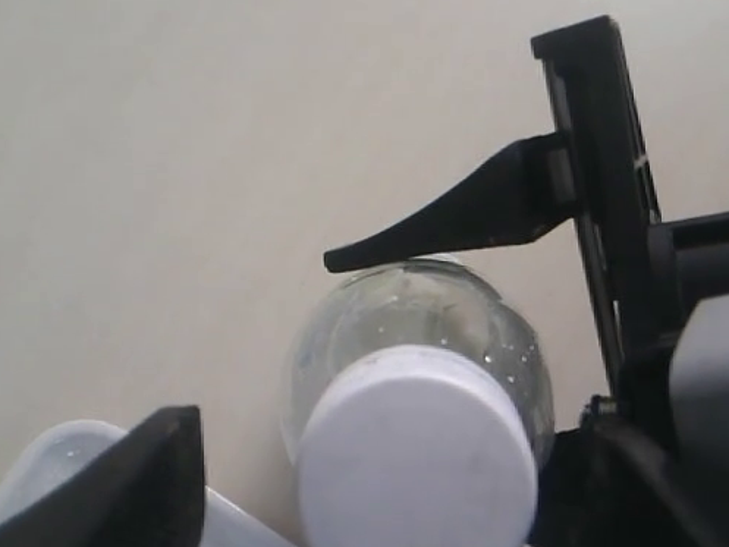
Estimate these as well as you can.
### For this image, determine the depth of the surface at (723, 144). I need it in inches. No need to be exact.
14 inches.

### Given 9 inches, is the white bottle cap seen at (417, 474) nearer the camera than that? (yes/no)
Yes.

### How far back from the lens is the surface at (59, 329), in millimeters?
350 millimeters.

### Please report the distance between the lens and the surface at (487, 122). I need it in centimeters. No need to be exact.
37 centimeters.

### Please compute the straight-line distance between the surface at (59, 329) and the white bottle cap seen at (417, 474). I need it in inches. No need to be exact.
11 inches.

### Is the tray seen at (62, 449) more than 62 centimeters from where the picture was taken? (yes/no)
No.

